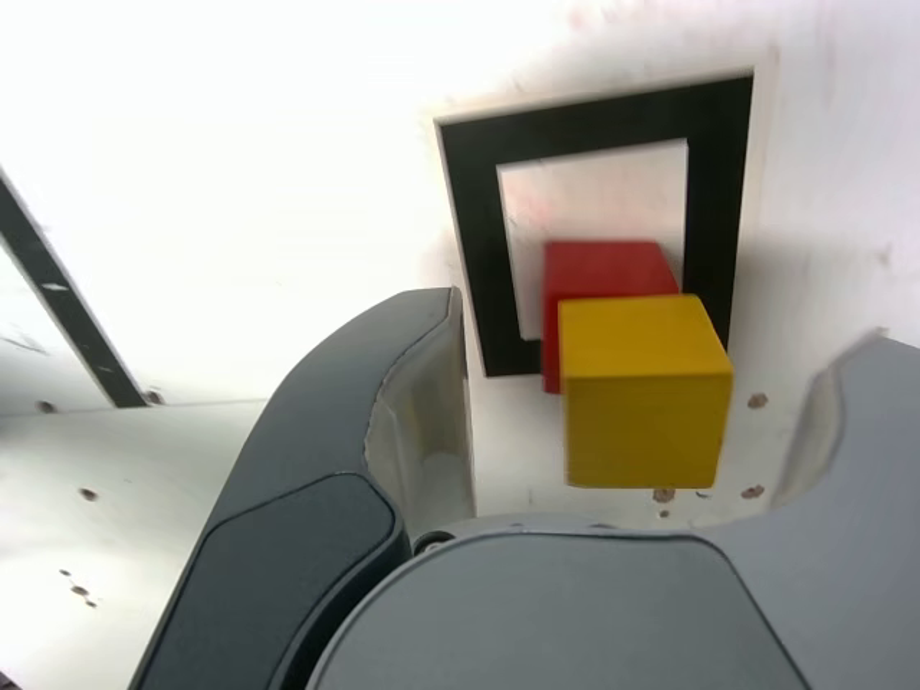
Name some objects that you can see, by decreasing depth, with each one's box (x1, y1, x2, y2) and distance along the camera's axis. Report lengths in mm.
red cube: [542, 242, 678, 394], 184 mm
yellow cube: [559, 295, 733, 489], 136 mm

